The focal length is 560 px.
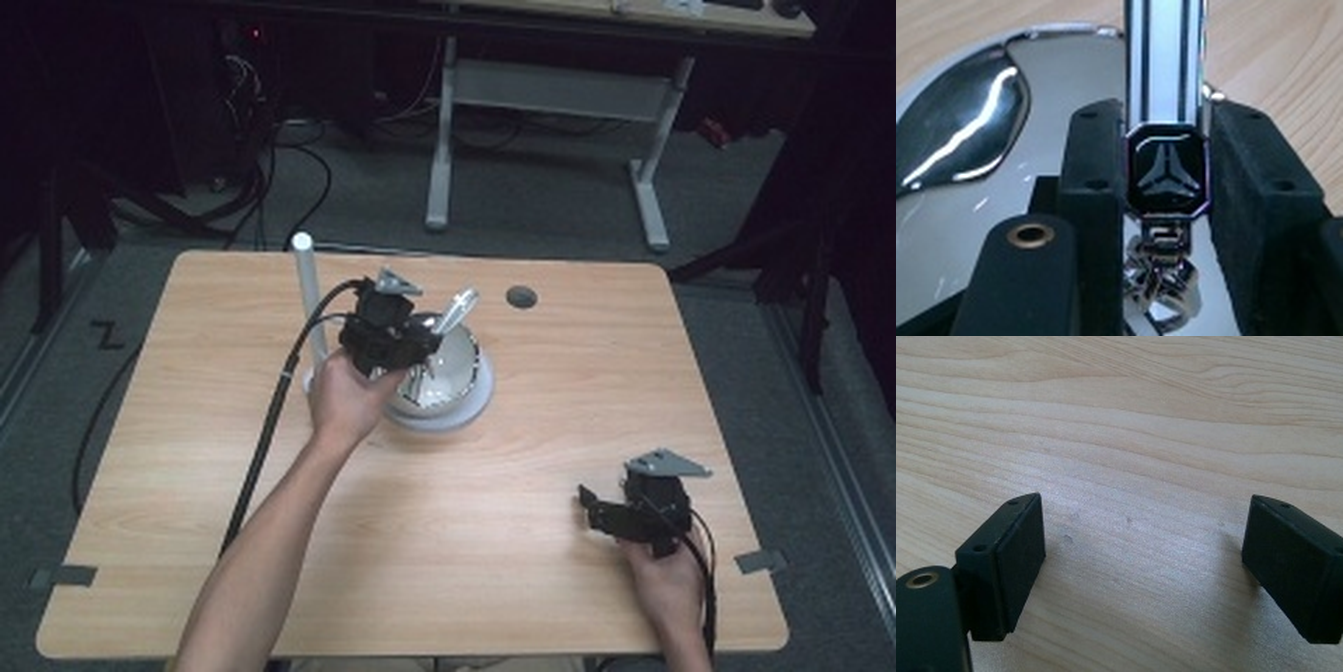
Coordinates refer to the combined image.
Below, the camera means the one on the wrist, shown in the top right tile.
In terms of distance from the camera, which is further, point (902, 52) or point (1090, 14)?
point (1090, 14)

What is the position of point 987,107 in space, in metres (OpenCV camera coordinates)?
(-0.032, -0.015, 0.133)

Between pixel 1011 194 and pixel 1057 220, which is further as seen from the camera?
pixel 1011 194

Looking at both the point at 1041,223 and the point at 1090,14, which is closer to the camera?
the point at 1041,223

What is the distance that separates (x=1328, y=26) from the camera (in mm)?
329

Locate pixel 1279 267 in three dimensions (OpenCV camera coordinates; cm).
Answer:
(2.2, 1.4, 7.9)

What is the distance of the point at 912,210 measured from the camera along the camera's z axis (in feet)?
0.406

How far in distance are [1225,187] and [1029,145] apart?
0.193 feet

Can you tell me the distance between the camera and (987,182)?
12.8cm

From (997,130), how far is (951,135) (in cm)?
1.1

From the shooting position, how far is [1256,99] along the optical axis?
295mm

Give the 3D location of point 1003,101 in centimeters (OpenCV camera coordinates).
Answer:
(-2.8, -1.6, 13.5)

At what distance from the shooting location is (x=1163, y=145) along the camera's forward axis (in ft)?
0.318

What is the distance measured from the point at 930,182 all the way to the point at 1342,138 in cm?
22.9

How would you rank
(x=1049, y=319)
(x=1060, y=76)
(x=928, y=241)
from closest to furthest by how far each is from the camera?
(x=1049, y=319) → (x=928, y=241) → (x=1060, y=76)

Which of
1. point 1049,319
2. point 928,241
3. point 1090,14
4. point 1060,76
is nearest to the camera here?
point 1049,319

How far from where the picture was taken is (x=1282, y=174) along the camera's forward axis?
0.081 m

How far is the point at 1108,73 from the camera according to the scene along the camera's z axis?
0.176m

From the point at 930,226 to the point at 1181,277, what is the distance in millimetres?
59

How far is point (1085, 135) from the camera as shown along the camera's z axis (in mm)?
94

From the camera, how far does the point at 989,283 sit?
2.51 inches

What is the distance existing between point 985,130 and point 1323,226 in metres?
0.083
